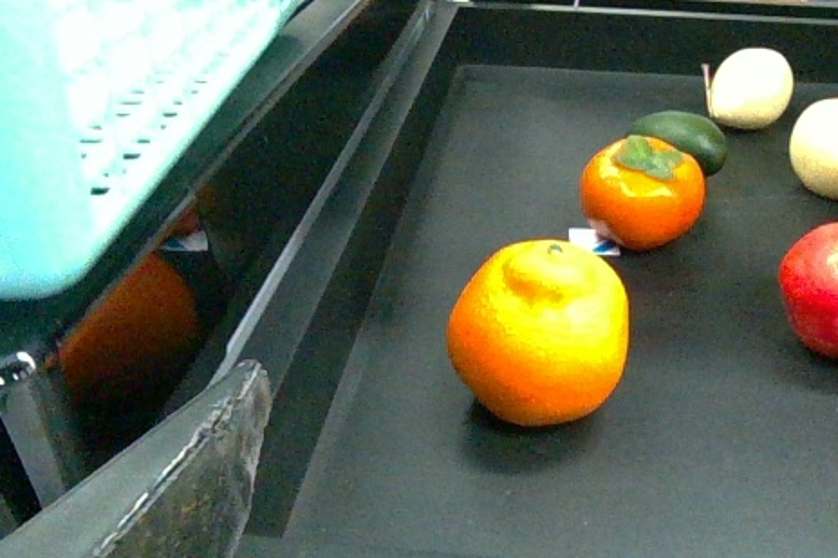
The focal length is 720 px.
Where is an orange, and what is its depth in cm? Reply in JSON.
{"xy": [540, 329], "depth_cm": 36.9}
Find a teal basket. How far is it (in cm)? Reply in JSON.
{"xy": [96, 35], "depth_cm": 21.6}
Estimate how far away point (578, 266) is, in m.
0.393
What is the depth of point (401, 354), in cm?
45.0
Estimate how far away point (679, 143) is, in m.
0.625
